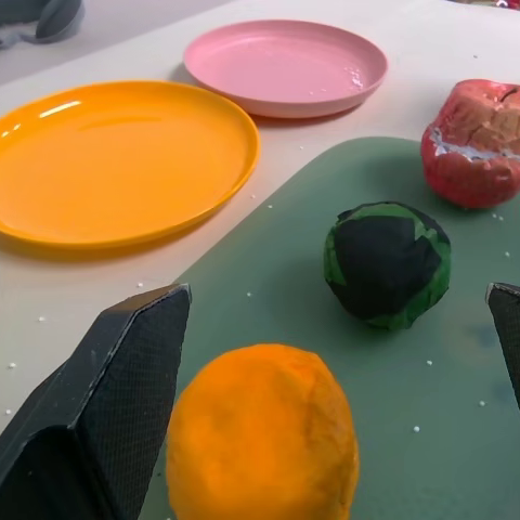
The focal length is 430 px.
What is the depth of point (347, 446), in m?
0.13
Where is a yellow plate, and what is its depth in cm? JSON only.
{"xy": [103, 165], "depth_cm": 30.7}
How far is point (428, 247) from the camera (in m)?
0.19
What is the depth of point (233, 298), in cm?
22.8
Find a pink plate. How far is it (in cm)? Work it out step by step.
Pixel: (280, 67)
Opposite edges: (189, 69), (386, 69)
Size in the image = 386 - 189 = 197 px
Physical size ≈ 18.7 cm
Distance from the camera = focal length · physical size / size in the image = 430 · 18.7 / 197 = 40.8 cm
